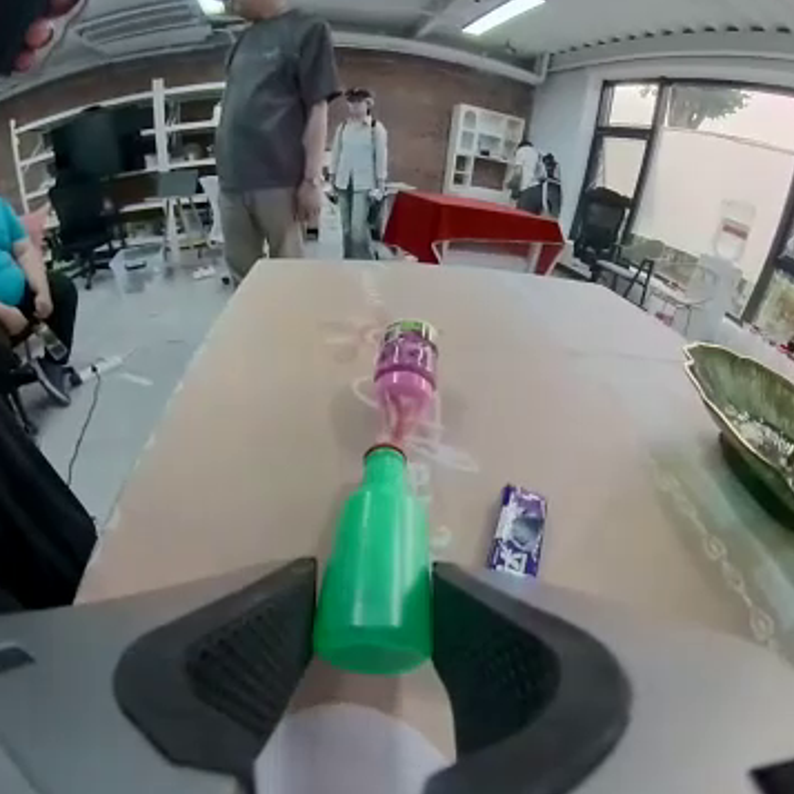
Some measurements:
Compute the depth of the green bottle seen at <372, 614> in camera coordinates. (in mm) Answer in JSON.
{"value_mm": 93}
I'm about to grab the green bottle seen at <372, 614>. How wide is it? (in mm) Answer in JSON.
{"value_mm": 32}
Of the purple packet seen at <514, 552> and the pink bottle seen at <408, 359>, which sits deeper in the scene? Answer in JSON.
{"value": "pink bottle"}
